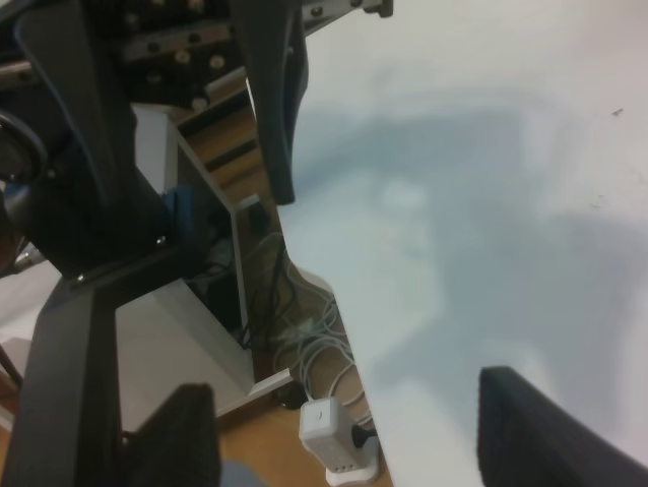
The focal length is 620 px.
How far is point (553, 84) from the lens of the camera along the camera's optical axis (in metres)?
0.445

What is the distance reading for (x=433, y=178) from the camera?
0.435 meters

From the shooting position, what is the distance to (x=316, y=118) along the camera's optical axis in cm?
55.6

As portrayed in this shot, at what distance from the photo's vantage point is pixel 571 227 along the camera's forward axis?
356 mm

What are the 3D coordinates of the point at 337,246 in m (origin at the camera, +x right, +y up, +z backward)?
(0.010, -0.002, -0.431)

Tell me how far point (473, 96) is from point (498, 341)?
0.223m

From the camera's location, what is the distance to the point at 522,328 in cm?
32.6

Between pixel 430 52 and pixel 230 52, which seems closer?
pixel 230 52

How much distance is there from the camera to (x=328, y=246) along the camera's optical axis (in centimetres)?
43.4

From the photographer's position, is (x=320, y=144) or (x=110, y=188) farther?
(x=320, y=144)

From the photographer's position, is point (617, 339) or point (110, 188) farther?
point (617, 339)

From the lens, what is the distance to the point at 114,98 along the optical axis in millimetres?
222

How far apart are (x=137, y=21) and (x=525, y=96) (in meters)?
0.311

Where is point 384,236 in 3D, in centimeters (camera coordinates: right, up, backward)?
(4.1, 0.5, -41.8)

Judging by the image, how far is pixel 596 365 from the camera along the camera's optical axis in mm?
297

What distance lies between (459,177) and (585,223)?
0.096m

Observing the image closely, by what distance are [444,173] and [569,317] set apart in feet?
0.491
